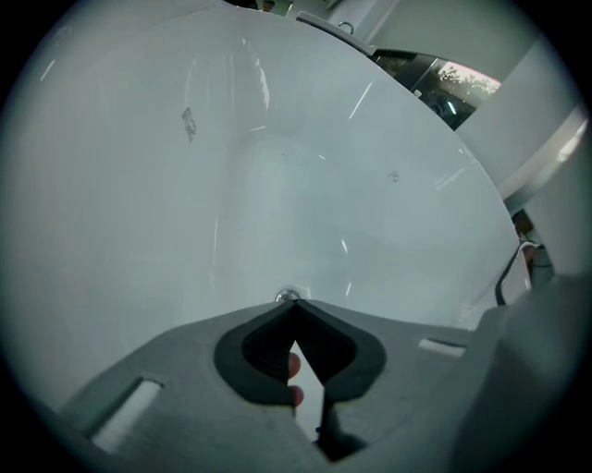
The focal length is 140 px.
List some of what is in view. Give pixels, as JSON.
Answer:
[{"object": "drain", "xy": [288, 297]}]

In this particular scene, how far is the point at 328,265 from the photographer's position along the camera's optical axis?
38.3 cm

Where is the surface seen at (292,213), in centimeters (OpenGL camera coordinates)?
(-1.1, 6.7, -41.3)

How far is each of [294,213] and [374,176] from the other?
281mm

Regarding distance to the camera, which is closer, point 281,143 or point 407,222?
point 407,222

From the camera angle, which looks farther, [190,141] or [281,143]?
[281,143]

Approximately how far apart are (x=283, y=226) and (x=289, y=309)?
0.308m

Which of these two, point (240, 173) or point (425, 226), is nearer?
point (425, 226)

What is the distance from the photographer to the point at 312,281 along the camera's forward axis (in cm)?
35.8

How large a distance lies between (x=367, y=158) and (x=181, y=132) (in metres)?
0.506

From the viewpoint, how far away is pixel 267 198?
404 millimetres

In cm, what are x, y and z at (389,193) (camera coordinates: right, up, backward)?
(27.0, 12.3, -35.0)

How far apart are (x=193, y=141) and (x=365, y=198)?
0.468 m

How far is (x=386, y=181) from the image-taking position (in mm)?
360

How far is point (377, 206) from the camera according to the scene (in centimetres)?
37.6

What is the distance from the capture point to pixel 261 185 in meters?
0.412

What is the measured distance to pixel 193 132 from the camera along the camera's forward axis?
0.192 metres

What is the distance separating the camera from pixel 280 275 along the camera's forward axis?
339 millimetres
